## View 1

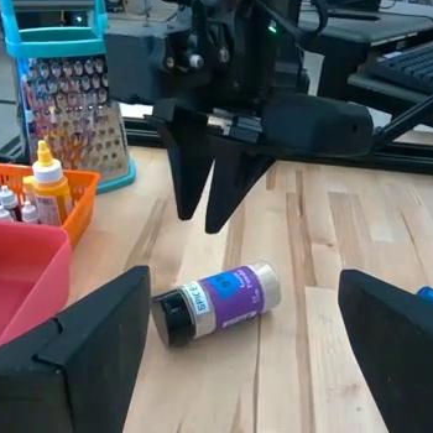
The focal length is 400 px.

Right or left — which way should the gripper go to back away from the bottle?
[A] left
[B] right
B
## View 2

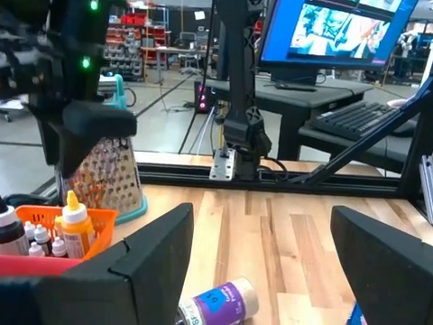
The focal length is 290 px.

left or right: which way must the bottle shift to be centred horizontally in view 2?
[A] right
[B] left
A
